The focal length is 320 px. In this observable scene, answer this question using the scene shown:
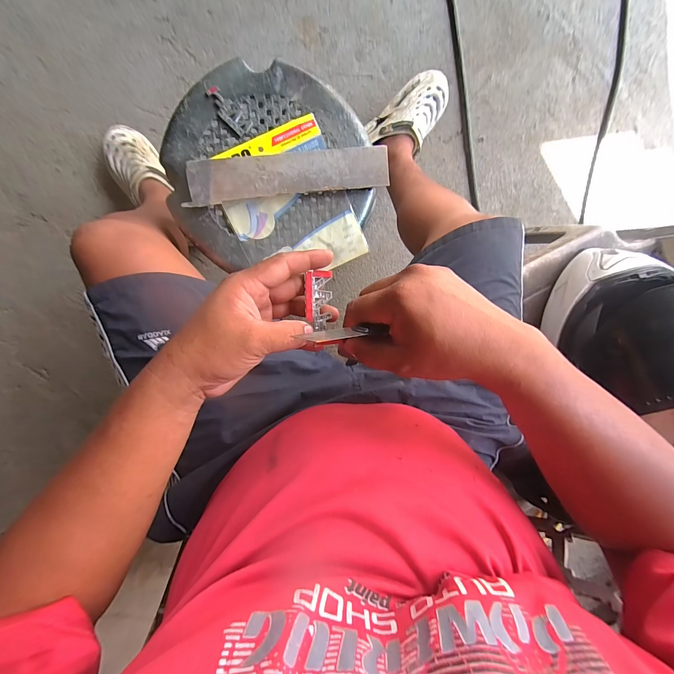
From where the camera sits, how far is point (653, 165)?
0.947 m

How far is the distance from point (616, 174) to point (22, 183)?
166.5 cm

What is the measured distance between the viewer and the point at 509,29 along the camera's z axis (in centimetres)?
86.2

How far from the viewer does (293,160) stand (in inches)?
17.99

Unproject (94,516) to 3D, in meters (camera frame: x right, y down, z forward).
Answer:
(-0.182, 0.135, 0.237)

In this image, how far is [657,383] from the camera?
0.400 m

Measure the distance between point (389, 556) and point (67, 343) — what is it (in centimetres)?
106.5

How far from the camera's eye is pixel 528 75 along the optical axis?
2.899 feet

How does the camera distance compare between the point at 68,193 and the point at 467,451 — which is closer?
the point at 467,451

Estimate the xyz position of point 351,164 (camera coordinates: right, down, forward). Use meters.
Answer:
(0.022, -0.256, 0.468)

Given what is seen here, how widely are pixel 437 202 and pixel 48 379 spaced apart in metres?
1.142

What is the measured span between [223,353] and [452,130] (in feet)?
3.180

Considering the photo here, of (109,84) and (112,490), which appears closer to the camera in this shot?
(112,490)

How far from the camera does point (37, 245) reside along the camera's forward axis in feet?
2.773

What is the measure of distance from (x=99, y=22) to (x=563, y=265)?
1205 millimetres

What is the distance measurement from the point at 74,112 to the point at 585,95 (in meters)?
1.384

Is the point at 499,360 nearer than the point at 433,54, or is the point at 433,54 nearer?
the point at 499,360

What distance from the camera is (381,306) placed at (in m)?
0.254

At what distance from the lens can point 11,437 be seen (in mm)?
923

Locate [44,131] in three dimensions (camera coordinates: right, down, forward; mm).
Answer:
(-747, -526, 807)

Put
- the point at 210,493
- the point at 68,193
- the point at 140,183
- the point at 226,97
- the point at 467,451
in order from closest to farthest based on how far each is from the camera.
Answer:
the point at 467,451, the point at 210,493, the point at 226,97, the point at 140,183, the point at 68,193

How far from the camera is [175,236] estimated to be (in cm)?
53.9

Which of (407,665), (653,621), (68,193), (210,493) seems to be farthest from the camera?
(68,193)
